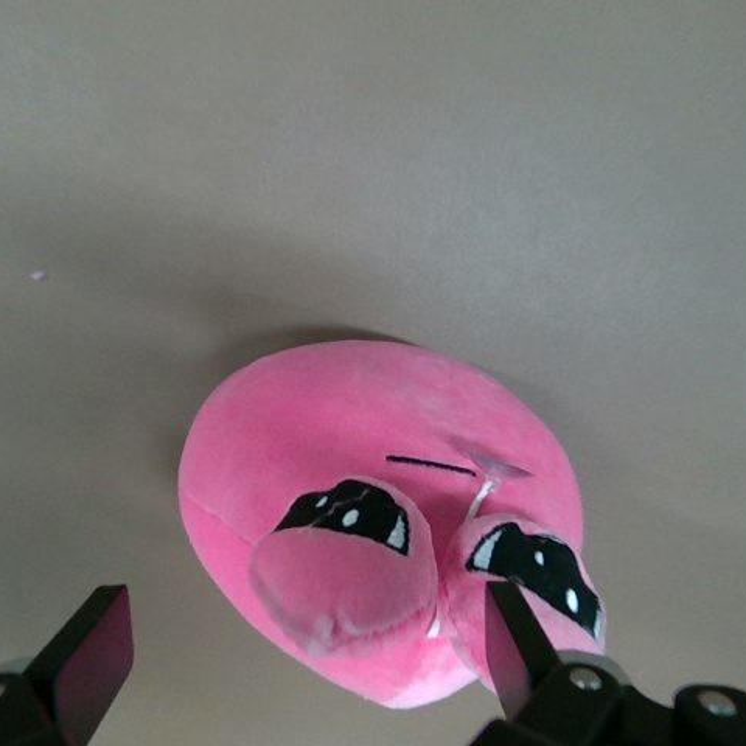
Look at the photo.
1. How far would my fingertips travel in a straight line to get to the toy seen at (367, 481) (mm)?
45 mm
